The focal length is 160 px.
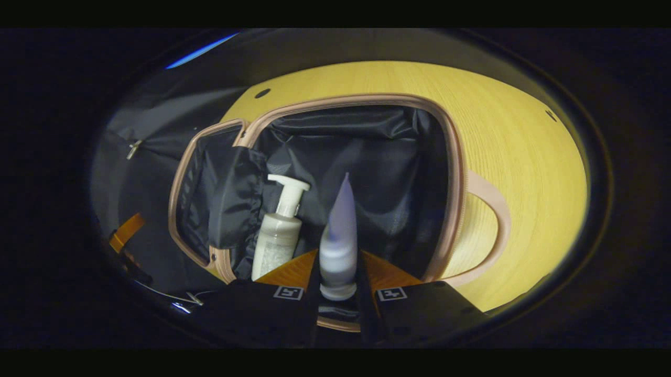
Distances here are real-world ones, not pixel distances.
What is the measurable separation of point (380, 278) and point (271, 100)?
499 millimetres

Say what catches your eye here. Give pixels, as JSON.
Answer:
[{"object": "suitcase", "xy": [456, 173]}, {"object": "white pump bottle", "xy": [277, 230]}, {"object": "white tube", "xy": [338, 241]}, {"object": "wooden table", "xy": [524, 156]}]

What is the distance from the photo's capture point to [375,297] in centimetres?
7.0

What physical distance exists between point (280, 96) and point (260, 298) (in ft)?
1.56

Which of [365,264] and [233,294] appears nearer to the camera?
[233,294]

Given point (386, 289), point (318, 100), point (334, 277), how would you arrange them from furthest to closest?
point (318, 100), point (334, 277), point (386, 289)

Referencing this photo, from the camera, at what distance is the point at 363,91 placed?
0.22 m

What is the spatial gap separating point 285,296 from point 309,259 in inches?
2.29

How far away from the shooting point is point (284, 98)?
0.997 feet

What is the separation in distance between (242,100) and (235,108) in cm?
4.5

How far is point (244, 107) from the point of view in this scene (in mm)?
370

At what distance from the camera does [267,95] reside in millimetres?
340

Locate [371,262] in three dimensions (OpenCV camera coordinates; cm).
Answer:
(2.9, 5.7, 11.9)

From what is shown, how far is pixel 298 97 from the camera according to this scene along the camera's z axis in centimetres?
28.4

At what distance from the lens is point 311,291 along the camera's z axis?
7.7 centimetres

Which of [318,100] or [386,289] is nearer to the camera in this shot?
[386,289]

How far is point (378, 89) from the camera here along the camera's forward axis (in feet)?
0.68

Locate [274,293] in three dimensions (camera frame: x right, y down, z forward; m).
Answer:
(-0.033, 0.056, 0.066)
